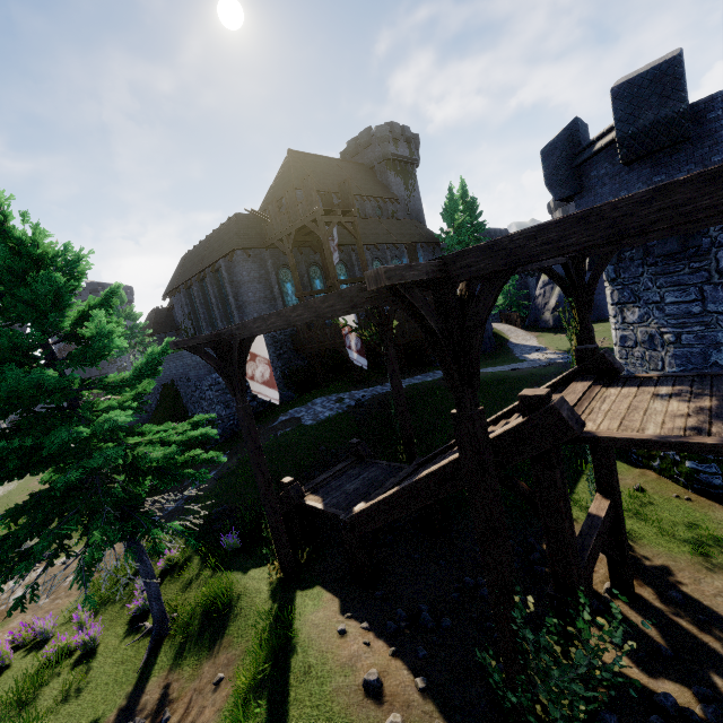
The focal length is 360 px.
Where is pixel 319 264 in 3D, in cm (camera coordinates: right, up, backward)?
(-358, 817, -3058)

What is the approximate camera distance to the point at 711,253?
9.28 m

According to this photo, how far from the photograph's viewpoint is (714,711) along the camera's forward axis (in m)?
5.43

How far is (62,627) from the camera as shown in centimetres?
1071

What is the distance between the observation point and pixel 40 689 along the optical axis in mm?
8273

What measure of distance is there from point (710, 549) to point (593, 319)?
142 ft

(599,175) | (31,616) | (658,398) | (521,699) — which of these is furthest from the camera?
(31,616)

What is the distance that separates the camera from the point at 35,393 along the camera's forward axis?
6750 mm

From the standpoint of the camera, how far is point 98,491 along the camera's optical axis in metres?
7.55

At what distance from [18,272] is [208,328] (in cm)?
2533

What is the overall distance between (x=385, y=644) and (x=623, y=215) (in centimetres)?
790

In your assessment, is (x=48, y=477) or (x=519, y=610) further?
(x=48, y=477)

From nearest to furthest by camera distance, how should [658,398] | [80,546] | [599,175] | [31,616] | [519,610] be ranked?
1. [519,610]
2. [658,398]
3. [599,175]
4. [31,616]
5. [80,546]

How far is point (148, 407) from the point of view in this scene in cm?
3347

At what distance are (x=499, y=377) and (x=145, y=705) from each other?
2371 centimetres

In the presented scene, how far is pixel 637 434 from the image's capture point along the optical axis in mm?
4578

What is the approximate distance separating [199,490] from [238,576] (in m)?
7.76

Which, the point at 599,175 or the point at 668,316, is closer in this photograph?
the point at 668,316

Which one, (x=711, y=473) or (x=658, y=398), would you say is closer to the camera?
(x=658, y=398)

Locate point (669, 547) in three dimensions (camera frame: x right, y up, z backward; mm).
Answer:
(7797, -4707, -9156)

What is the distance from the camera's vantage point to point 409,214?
45281mm

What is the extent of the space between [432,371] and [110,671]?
22.4 metres

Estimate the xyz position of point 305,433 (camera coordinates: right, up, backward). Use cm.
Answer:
(-269, -346, -1742)
